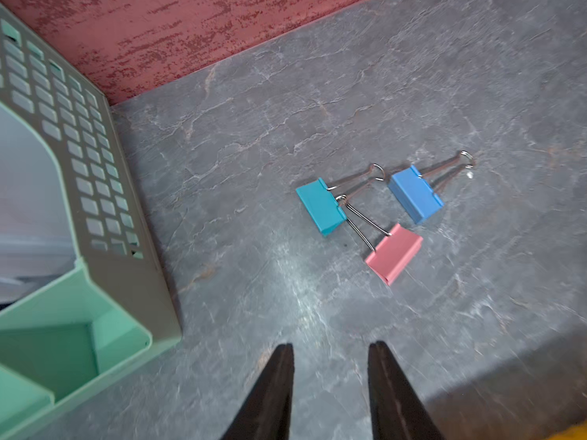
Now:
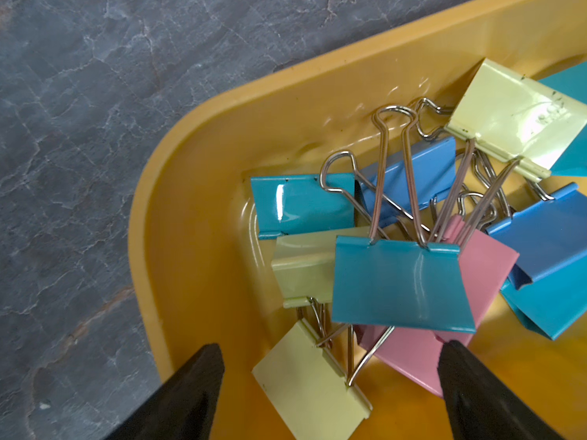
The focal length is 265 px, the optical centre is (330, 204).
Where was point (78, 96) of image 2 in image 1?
[312, 419]
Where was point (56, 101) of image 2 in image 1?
[297, 423]
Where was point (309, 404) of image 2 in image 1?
out of view
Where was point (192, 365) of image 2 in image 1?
on the gripper
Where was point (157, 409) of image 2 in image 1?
on the gripper
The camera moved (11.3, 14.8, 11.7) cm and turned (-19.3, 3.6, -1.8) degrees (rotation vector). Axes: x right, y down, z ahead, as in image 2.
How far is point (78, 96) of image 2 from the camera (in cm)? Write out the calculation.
Match in image 1: (312, 419)
Lens distortion: small, but non-square pixels can throw off triangulation
Depth ≈ 15.5 cm
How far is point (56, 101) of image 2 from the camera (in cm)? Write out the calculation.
Match in image 1: (297, 423)
Lens distortion: small, but non-square pixels can throw off triangulation
Depth ≈ 15.5 cm
